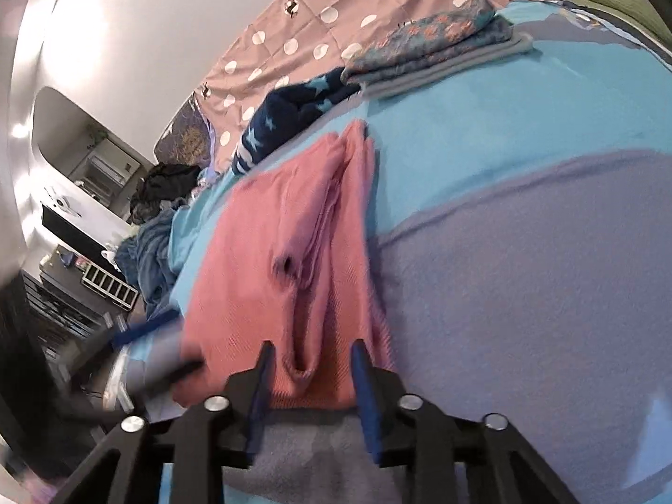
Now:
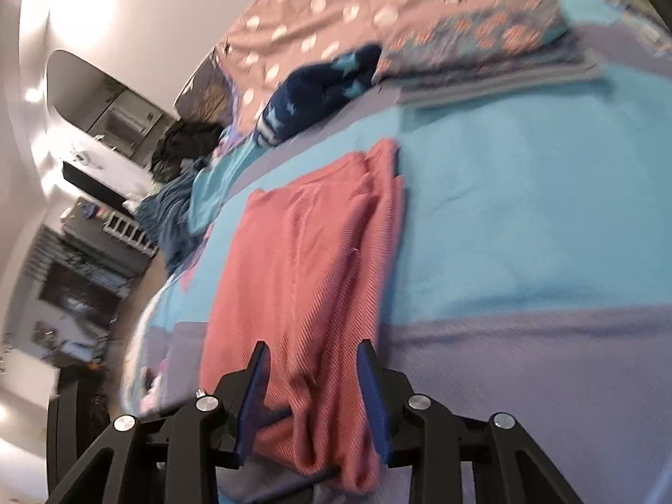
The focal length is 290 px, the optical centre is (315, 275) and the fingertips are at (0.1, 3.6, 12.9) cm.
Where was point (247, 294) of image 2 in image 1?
[232, 260]
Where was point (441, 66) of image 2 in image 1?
[397, 58]
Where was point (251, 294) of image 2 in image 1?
[236, 260]
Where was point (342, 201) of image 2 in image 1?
[321, 162]
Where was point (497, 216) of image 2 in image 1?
[456, 140]
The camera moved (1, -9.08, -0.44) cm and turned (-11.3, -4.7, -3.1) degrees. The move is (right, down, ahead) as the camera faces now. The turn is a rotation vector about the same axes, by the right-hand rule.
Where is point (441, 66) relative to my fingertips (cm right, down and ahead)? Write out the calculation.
In image 1: (397, 58)
Lens distortion: too large to triangulate
Depth: about 19.3 cm
Right of the camera: about 11.4 cm
Down from the camera: about -19.0 cm
From the fingertips = (right, down, depth) - fingertips = (11.4, -19.0, 19.3) - (0.1, 3.6, 12.9) = (11.3, -22.6, 6.4) cm
Is that point where the fingertips would close? no
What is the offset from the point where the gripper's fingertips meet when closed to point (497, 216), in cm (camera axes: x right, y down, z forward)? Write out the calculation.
In image 1: (456, 140)
Lens distortion: too large to triangulate
Depth: about 15.2 cm
Right of the camera: about 11.3 cm
Down from the camera: about -3.7 cm
From the fingertips = (right, down, depth) - fingertips = (11.3, -3.7, 15.2) - (0.1, 3.6, 12.9) = (11.2, -7.3, 2.3) cm
Is that point where the fingertips would close? no
